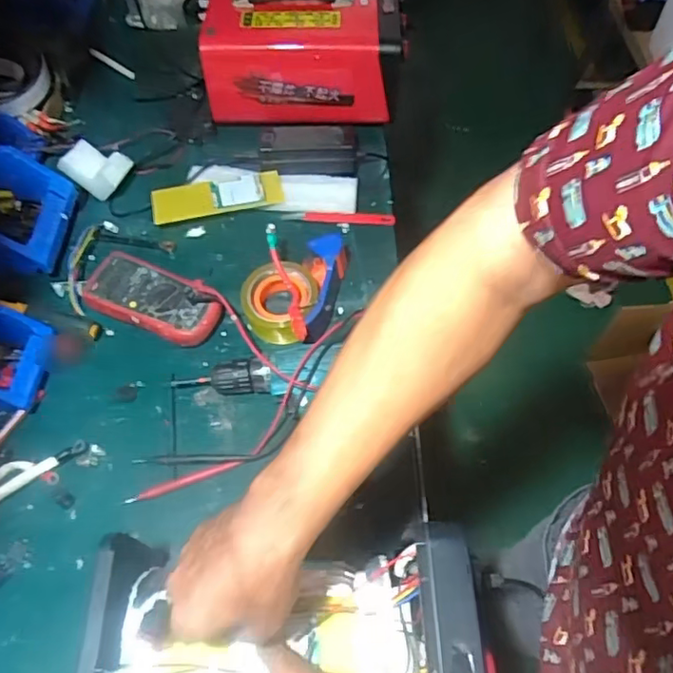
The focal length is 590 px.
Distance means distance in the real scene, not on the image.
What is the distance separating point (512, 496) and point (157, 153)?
3.624 feet

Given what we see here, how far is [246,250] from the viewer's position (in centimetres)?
86.4

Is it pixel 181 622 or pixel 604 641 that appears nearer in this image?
pixel 604 641

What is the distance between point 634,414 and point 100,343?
2.193 ft

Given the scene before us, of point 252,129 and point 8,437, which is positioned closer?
point 8,437

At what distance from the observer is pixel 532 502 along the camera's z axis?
1.46 metres

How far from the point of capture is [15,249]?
30.06 inches

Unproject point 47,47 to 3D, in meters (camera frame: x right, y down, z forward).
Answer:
(-0.489, -0.489, 1.005)

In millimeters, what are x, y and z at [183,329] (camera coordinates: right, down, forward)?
(-193, -9, 751)

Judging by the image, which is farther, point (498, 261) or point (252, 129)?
point (252, 129)

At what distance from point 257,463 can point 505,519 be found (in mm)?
939

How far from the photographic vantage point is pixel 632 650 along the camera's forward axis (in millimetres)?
277

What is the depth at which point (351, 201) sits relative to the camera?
91.3cm

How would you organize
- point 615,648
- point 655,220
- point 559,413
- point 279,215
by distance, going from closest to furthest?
1. point 655,220
2. point 615,648
3. point 279,215
4. point 559,413

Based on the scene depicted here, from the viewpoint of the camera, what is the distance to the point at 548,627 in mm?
403

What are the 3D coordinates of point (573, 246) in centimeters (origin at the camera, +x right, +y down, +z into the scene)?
(11.9, -4.5, 29.9)

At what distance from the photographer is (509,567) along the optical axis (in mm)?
737

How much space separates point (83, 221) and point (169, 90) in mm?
312

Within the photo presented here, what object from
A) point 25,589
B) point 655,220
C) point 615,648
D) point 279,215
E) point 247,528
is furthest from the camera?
point 279,215

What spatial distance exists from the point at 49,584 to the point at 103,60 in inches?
34.35

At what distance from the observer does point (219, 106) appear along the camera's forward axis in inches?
39.16

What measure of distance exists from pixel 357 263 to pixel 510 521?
90.8 cm

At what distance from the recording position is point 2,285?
793mm
